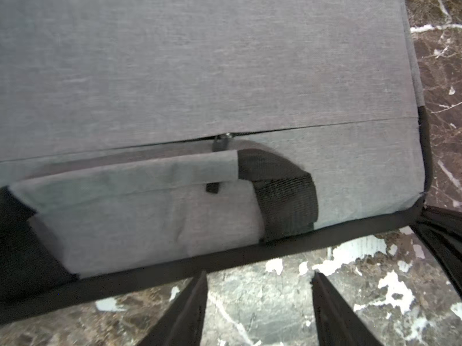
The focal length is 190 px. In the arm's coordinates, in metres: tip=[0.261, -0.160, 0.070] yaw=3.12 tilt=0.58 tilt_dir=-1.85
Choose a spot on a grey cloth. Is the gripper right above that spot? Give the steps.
Grey cloth: at (108, 73)
Spot straight below the gripper: (252, 260)
Offset right in the picture ≈ -0.086 m
Offset up in the picture ≈ 0.107 m
Picture right, in the arm's axes = (cos(yaw), sin(yaw)) = (cos(3.12), sin(3.12)) = (-1.000, 0.022)
Picture up, in the arm's axes = (-sin(yaw), cos(yaw)) = (-0.022, -1.000)
Move = offset right · picture right + offset up · picture up = -0.086 · (-1.000, 0.022) + 0.107 · (-0.022, -1.000) = (0.084, -0.109) m
Goal = tip + move = (0.261, -0.160) + (0.084, -0.109) = (0.345, -0.269) m
Distance to move = √(0.084² + (-0.109)²) = 0.138 m
Lined up (within 0.02 m)? 0.138 ≥ 0.02, so no
